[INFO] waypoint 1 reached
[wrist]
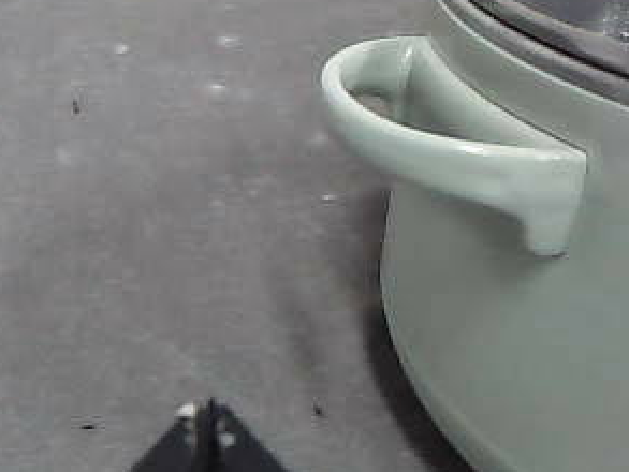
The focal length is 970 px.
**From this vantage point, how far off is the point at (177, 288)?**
about 366mm

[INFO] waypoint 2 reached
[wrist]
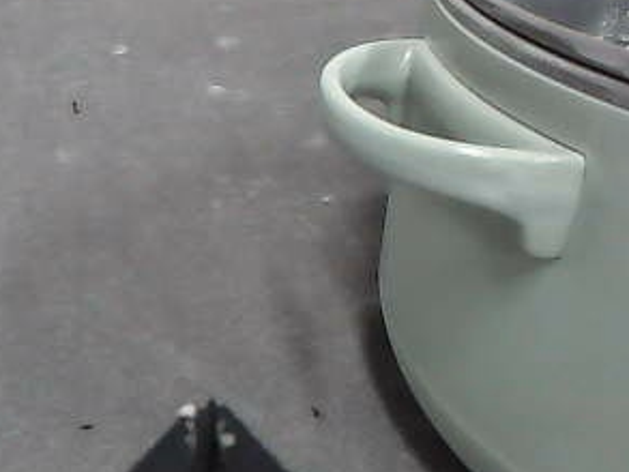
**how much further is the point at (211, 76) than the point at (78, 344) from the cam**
about 205mm

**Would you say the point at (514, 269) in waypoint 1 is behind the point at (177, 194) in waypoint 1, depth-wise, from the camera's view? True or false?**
false

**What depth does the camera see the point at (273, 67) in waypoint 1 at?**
about 549mm

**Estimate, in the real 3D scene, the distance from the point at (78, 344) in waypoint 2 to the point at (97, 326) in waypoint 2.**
about 11mm

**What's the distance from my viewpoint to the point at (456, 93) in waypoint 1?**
about 230mm

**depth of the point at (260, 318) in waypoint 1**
about 352mm

